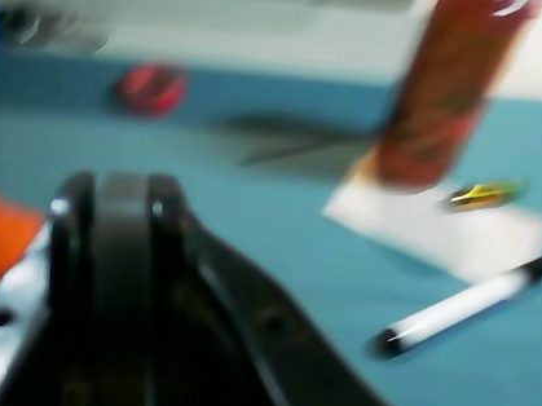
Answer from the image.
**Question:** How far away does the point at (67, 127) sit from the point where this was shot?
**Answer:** 49 cm.

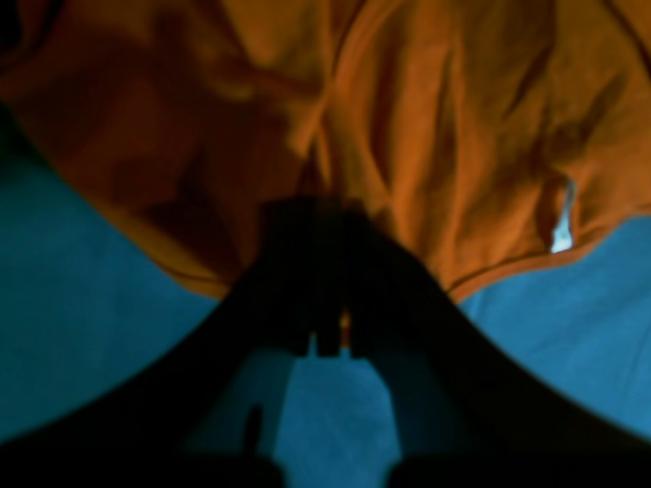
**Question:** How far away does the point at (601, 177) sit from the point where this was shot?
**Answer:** 16 cm.

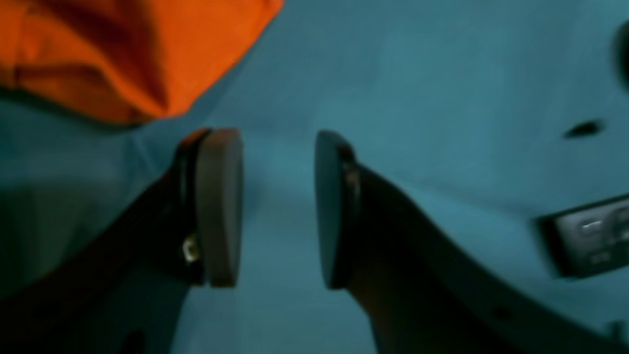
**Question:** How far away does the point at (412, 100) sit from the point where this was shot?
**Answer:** 22 cm.

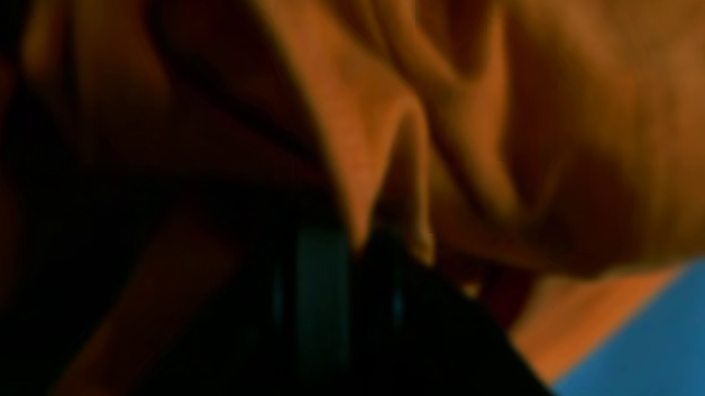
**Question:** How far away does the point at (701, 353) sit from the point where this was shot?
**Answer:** 18 cm.

